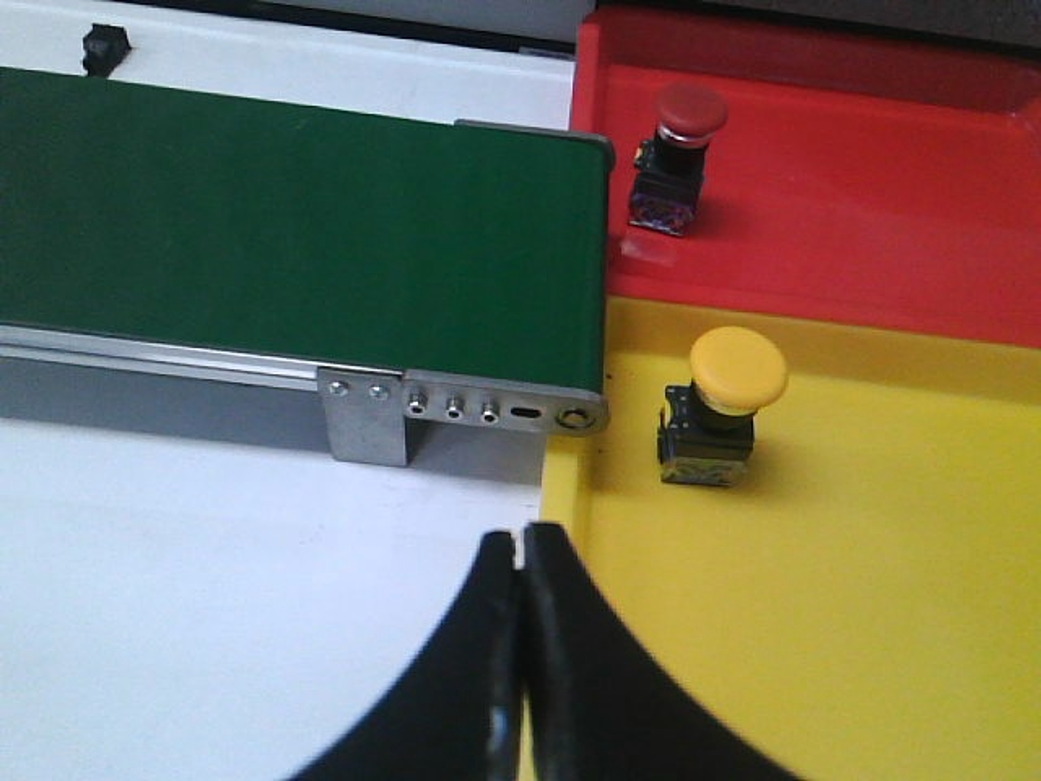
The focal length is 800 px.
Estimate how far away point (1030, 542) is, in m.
0.357
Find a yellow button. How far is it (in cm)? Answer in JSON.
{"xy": [739, 370], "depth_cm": 30.8}
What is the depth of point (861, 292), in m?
0.439
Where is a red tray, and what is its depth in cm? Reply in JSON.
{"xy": [872, 191], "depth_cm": 49.1}
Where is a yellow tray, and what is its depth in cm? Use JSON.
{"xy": [843, 601], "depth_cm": 33.5}
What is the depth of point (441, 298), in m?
0.328
